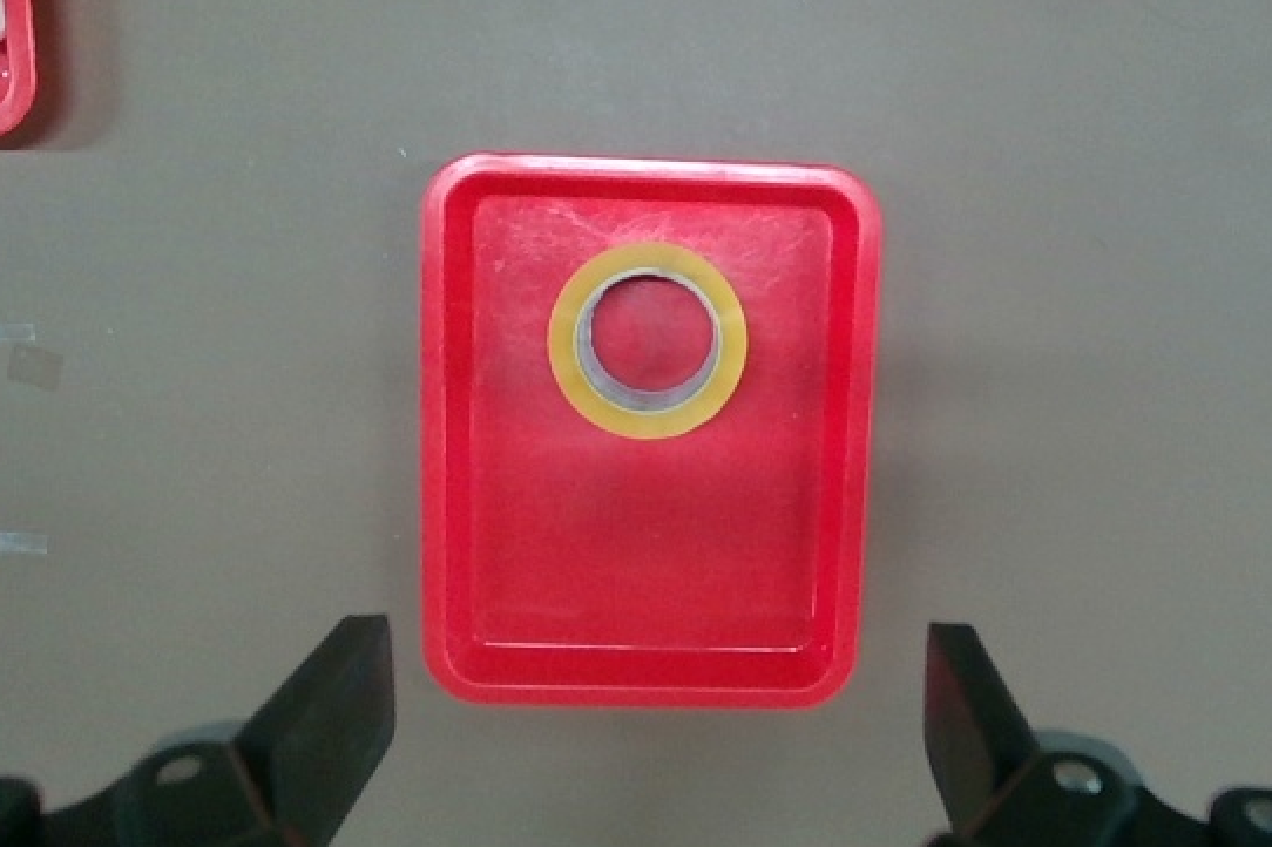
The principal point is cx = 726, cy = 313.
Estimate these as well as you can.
> Give the tape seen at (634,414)'s coordinates in the camera frame, in centimetres, with axes x right, y down, z forward.
-5.2, 5.7, 51.4
